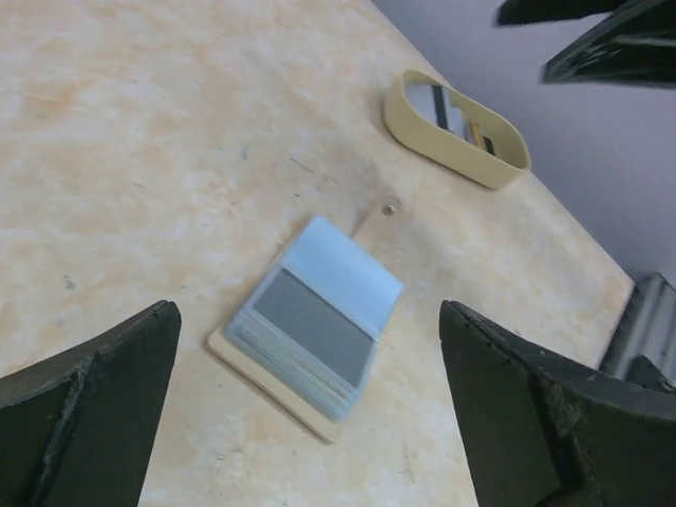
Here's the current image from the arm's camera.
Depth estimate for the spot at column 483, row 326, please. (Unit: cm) The spot at column 483, row 326 has a depth from the camera of 11.7 cm.
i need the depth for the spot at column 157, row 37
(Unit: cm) Measured from the camera, the spot at column 157, row 37 is 41.4 cm away.
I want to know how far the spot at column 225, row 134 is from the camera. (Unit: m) The distance between the lens and the spot at column 225, row 134 is 0.392 m.
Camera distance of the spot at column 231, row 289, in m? Looking through the camera, the spot at column 231, row 289 is about 0.313 m away.
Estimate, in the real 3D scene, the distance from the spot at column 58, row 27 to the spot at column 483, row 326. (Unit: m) The straight-line distance between the spot at column 58, row 27 and the spot at column 483, row 326 is 0.413 m.
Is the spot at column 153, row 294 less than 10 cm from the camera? No.
